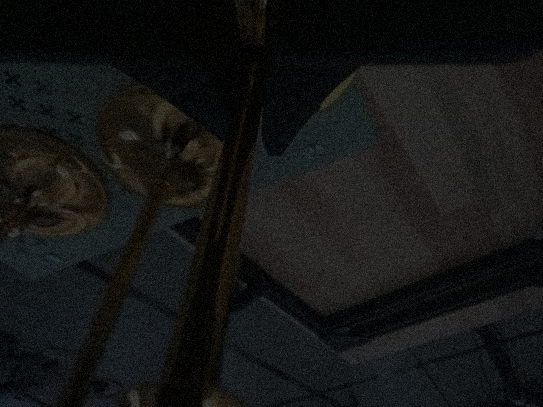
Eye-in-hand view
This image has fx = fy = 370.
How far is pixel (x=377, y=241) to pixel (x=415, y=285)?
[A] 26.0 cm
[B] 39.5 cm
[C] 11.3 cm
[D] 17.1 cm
C
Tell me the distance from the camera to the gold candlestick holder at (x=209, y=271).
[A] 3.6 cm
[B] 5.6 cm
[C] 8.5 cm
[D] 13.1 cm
B
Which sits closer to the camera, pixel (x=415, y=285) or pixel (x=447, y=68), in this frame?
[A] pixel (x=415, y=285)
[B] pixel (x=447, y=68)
B
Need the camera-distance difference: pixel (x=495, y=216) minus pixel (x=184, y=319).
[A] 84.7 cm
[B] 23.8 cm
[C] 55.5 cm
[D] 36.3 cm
D
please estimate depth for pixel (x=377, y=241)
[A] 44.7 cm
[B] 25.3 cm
A
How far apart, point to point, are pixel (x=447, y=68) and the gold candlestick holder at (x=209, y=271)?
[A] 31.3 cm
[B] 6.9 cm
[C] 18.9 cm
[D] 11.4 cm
A
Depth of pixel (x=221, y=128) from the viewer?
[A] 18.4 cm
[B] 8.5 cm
B
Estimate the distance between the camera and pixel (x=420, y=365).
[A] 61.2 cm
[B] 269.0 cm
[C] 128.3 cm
B
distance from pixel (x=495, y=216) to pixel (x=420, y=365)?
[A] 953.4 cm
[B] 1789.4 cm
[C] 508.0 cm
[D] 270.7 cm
D
